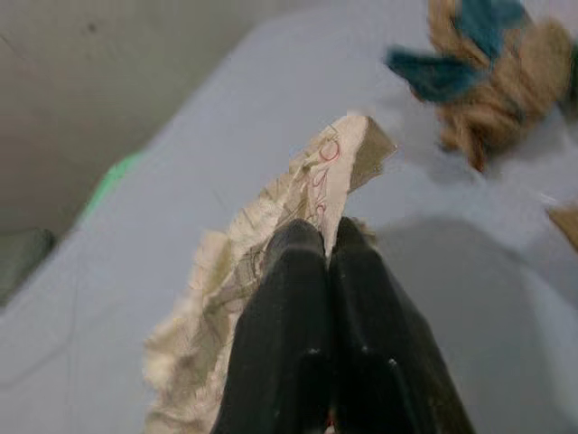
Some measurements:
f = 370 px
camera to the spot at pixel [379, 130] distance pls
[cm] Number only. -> 12.4
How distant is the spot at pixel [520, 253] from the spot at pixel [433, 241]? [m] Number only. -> 0.033
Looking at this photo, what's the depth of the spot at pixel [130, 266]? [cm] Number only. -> 24.3
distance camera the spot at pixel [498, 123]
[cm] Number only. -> 16.7
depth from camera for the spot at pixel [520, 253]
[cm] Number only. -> 14.2
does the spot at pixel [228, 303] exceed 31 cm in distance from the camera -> No
